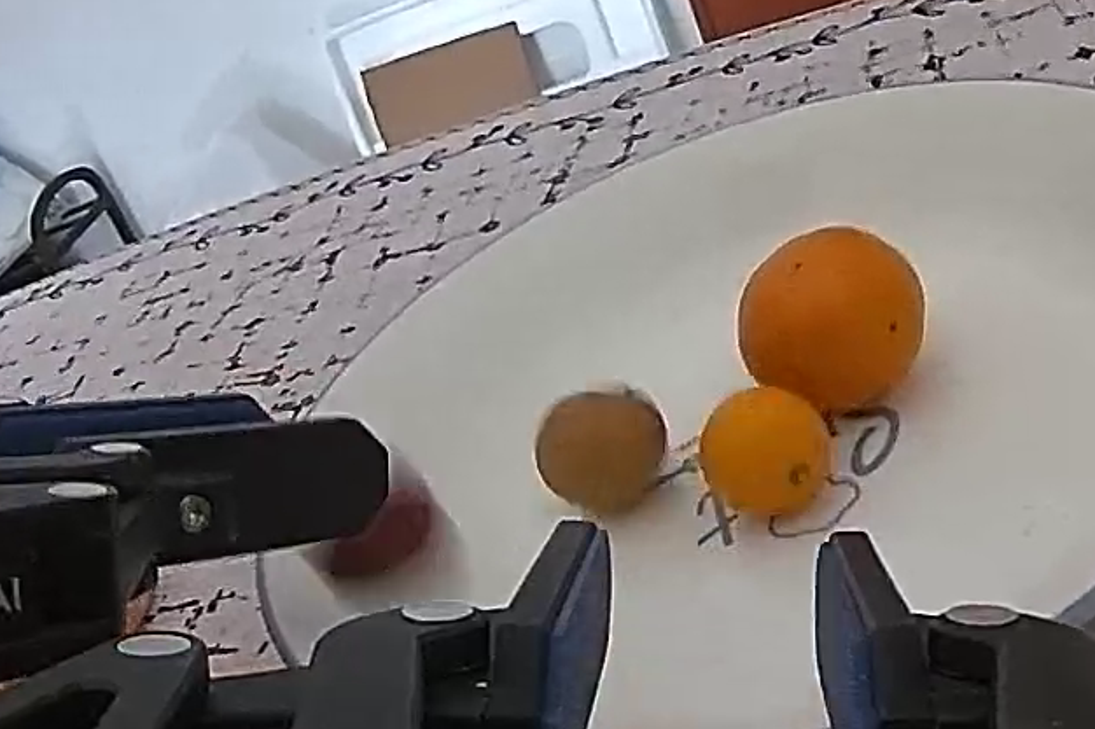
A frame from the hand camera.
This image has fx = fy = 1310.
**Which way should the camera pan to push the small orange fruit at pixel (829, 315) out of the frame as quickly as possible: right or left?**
Left

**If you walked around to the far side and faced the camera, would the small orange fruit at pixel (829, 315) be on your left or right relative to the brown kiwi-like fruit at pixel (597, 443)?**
Left

